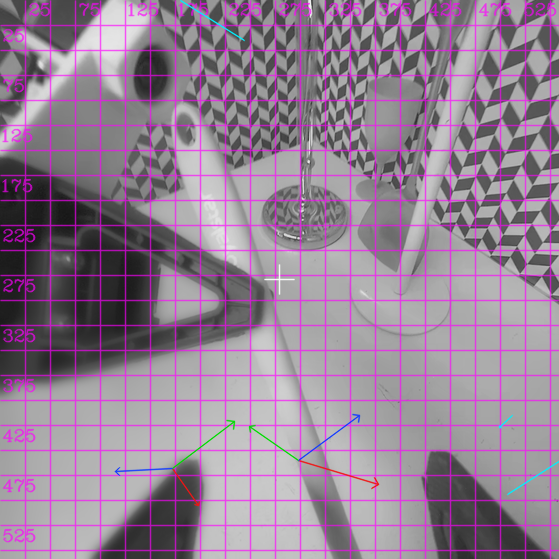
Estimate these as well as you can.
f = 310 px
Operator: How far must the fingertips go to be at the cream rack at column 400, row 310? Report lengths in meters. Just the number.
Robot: 0.370
